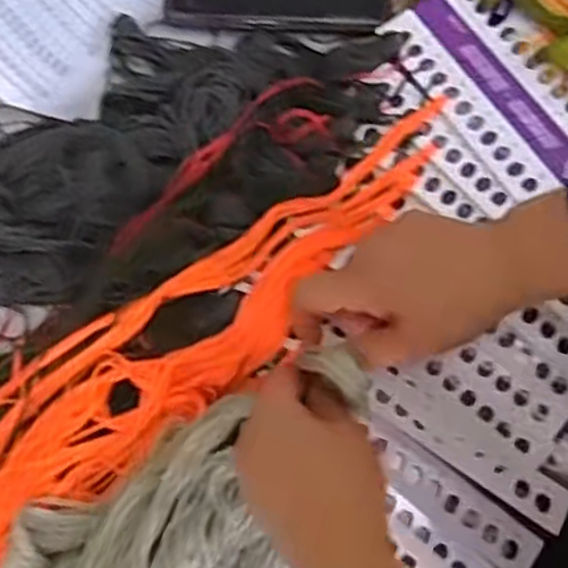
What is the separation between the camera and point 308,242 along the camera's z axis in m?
0.557

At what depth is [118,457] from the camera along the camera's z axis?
52.5 centimetres

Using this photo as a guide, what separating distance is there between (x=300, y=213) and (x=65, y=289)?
0.552ft

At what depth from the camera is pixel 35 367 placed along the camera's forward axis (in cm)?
54.2

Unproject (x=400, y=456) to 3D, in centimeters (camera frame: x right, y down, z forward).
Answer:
(7.2, 10.5, 53.6)

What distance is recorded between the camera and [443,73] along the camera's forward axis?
562 mm

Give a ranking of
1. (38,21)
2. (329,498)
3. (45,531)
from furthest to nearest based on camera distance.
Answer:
(38,21), (45,531), (329,498)

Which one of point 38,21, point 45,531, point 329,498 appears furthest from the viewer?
point 38,21

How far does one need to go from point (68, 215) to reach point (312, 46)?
220 mm

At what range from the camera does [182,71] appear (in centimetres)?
56.6

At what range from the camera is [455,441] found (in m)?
0.517

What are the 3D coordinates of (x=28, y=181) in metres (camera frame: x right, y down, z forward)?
(-0.174, -0.070, 0.545)

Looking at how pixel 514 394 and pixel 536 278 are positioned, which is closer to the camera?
pixel 536 278

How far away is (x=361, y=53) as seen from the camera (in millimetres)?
576

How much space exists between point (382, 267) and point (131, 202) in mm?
184

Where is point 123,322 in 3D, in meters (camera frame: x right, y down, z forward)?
(-0.106, 0.024, 0.540)

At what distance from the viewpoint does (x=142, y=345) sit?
545 millimetres

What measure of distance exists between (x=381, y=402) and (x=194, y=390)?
116mm

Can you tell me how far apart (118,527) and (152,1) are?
372 millimetres

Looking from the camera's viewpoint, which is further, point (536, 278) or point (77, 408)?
point (77, 408)

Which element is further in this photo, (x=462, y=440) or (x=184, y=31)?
(x=184, y=31)

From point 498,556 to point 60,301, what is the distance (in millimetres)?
320

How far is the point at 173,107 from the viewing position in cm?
56.1
